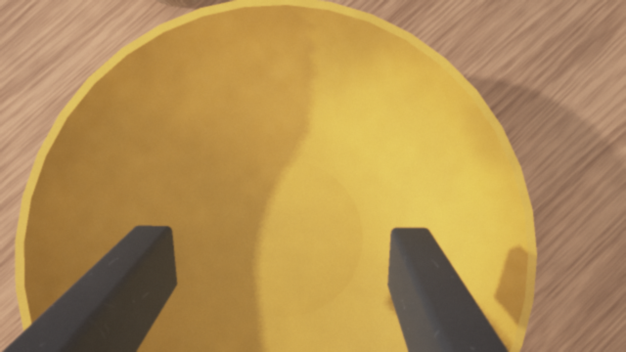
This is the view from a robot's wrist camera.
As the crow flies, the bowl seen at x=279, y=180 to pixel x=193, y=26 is 0.075 m.
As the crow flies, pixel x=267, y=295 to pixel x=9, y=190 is 0.129 m.
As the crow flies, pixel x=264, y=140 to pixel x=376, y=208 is 0.060 m.
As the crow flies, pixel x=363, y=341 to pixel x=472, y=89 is 0.114 m.
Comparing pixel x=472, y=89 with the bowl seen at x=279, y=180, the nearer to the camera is pixel x=472, y=89.
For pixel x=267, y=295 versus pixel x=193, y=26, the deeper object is pixel x=267, y=295.
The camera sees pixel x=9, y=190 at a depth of 0.195 m.
